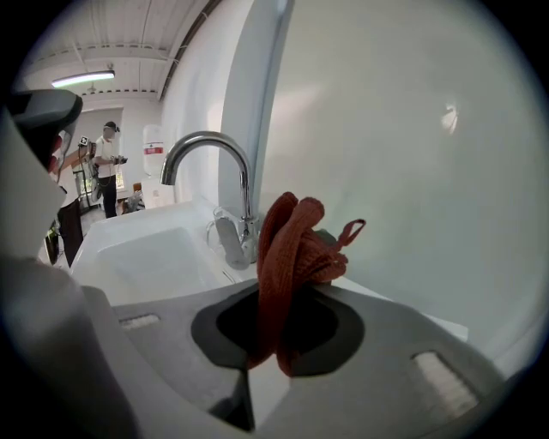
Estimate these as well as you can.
| the rust-red cloth seen at (286, 248)-to-spot at (209, 150) depth gap | 378 mm |
| camera-to-chrome faucet seen at (205, 137) distance | 157 mm |
| the chrome faucet seen at (205, 137)–the rust-red cloth seen at (286, 248) distance | 188 mm |
| the spot at (227, 173) z-depth | 475 mm |
| the spot at (177, 253) depth (from camera) | 413 mm |
| the spot at (340, 206) depth value | 342 mm |
| camera-to-spot at (277, 274) distance | 78 mm |
| which farther the spot at (372, 165) or the spot at (369, 284) | the spot at (369, 284) |
